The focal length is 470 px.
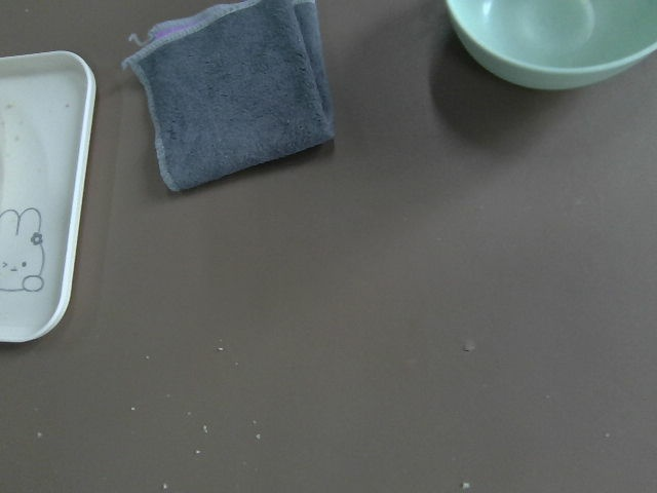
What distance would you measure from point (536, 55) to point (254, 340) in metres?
0.25

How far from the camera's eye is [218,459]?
0.30m

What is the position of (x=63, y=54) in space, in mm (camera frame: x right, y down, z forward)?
(-208, -148, 369)

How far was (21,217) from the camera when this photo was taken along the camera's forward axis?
36.2 centimetres

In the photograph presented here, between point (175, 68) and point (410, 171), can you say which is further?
point (175, 68)

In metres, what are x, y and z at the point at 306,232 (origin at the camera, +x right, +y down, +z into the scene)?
(-0.015, -0.008, 0.314)

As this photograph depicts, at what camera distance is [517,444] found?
26.6 cm

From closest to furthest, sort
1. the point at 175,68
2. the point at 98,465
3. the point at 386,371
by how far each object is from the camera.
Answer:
the point at 386,371, the point at 98,465, the point at 175,68

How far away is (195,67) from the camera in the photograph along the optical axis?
1.122 feet

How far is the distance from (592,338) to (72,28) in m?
0.44

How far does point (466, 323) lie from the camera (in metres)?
0.28

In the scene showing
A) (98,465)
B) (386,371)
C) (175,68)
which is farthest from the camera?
(175,68)

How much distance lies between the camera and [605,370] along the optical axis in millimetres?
264

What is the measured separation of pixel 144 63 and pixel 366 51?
0.17 meters

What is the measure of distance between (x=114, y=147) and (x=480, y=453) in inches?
12.81

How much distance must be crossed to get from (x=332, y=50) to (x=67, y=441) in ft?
1.07

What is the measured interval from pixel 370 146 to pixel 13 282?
0.923 feet

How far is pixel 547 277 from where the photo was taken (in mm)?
278

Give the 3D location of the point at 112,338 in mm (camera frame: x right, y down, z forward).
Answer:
(-151, 65, 330)

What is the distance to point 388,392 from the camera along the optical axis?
0.29 metres

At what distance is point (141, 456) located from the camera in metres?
0.31

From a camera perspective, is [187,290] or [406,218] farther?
[187,290]

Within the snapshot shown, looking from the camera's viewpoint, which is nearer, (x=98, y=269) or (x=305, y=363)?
(x=305, y=363)
